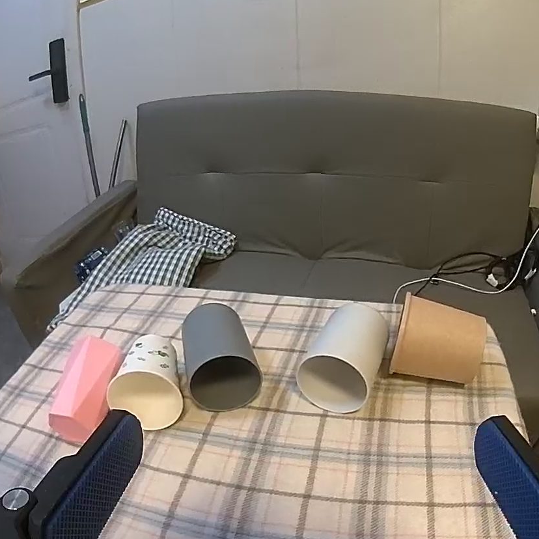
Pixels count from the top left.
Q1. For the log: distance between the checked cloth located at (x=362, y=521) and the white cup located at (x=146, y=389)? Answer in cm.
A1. 22.4

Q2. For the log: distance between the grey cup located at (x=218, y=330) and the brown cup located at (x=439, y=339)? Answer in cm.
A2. 21.3

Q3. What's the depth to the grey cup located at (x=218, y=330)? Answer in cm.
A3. 38.3

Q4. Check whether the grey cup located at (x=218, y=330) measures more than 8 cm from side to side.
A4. no

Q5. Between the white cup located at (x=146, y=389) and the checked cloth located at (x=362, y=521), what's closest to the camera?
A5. checked cloth

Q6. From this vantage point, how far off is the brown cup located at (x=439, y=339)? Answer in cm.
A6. 37.1

